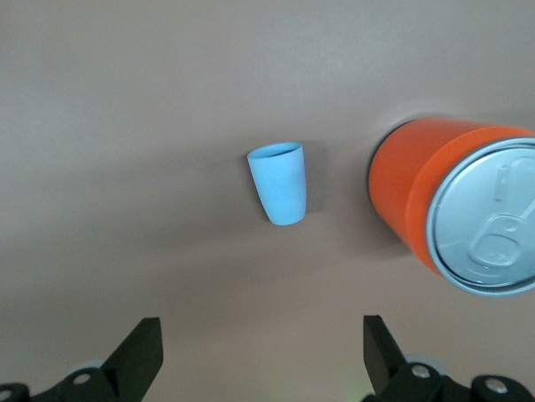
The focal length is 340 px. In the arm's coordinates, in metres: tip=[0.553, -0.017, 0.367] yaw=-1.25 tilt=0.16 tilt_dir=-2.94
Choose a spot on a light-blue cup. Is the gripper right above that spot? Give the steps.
Light-blue cup: pixel (276, 164)
Where the gripper would land: (279, 179)
Gap right in the image: about -0.003 m
Gap up in the image: about 0.021 m
Image right, in the arm's axes = (cos(yaw), sin(yaw)) = (cos(-1.25), sin(-1.25)) = (0.315, -0.949)
Image up, in the arm's axes = (-sin(yaw), cos(yaw)) = (0.949, 0.315)
Move = gap right * image right + gap up * image up = -0.003 * (0.315, -0.949) + 0.021 * (0.949, 0.315) = (0.019, 0.009) m
Target = tip + move = (0.553, -0.017) + (0.019, 0.009) = (0.572, -0.008) m
Distance to move = sqrt(0.019^2 + 0.009^2) = 0.021 m
Lined up (within 0.02 m)? 0.021 >= 0.02, so no
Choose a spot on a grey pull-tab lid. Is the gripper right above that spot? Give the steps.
Grey pull-tab lid: pixel (497, 217)
Where the gripper would land: (279, 179)
Gap right in the image: about 0.217 m
Gap up in the image: about -0.011 m
Image right, in the arm's axes = (cos(yaw), sin(yaw)) = (cos(-1.25), sin(-1.25)) = (0.315, -0.949)
Image up, in the arm's axes = (-sin(yaw), cos(yaw)) = (0.949, 0.315)
Move = gap right * image right + gap up * image up = 0.217 * (0.315, -0.949) + (-0.011) * (0.949, 0.315) = (0.058, -0.209) m
Target = tip + move = (0.553, -0.017) + (0.058, -0.209) = (0.611, -0.226) m
Distance to move = sqrt(0.058^2 + (-0.209)^2) = 0.217 m
Lined up (within 0.02 m)? 0.217 >= 0.02, so no
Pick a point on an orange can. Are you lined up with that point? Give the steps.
Orange can: pixel (469, 191)
Where the gripper would land: (279, 179)
Gap right in the image: about 0.186 m
Gap up in the image: about 0.016 m, after correcting for the viewing angle (in raw pixels, the point is below the landing spot)
Image right, in the arm's axes = (cos(yaw), sin(yaw)) = (cos(-1.25), sin(-1.25)) = (0.315, -0.949)
Image up, in the arm's axes = (-sin(yaw), cos(yaw)) = (0.949, 0.315)
Move = gap right * image right + gap up * image up = 0.186 * (0.315, -0.949) + 0.016 * (0.949, 0.315) = (0.074, -0.171) m
Target = tip + move = (0.553, -0.017) + (0.074, -0.171) = (0.627, -0.188) m
Distance to move = sqrt(0.074^2 + (-0.171)^2) = 0.186 m
Lined up (within 0.02 m)? 0.186 >= 0.02, so no
